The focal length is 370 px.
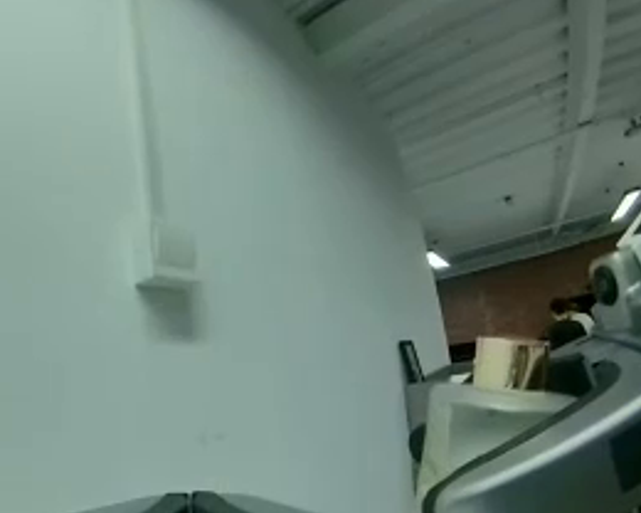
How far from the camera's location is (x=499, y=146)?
3.02 meters

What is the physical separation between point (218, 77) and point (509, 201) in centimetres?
413.3

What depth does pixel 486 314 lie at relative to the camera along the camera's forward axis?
5940 mm

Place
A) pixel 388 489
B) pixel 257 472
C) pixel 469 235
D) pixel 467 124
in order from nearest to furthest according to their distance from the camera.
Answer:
pixel 257 472, pixel 388 489, pixel 467 124, pixel 469 235

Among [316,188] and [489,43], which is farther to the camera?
[489,43]

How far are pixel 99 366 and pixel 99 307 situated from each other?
2.81 inches

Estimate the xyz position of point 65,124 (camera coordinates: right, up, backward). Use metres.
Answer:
(-0.315, 0.189, -0.405)

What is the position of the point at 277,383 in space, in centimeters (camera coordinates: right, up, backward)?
(-6.9, -22.5, -64.0)

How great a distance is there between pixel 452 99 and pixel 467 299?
4297 millimetres

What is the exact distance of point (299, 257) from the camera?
843 millimetres

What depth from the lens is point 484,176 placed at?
11.530 ft

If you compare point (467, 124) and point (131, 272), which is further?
point (467, 124)

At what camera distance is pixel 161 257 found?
16.95 inches

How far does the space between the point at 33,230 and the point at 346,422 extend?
30.07 inches

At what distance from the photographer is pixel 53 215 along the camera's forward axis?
0.35 metres

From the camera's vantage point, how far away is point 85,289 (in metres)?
0.36

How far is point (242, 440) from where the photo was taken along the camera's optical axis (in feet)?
1.71

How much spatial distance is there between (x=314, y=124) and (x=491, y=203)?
3.52 metres

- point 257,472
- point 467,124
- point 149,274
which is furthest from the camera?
point 467,124

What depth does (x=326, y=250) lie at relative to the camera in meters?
0.98

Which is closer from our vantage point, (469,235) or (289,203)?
(289,203)

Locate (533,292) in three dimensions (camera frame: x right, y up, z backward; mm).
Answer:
(3222, -442, -5661)

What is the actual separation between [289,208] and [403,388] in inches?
29.86
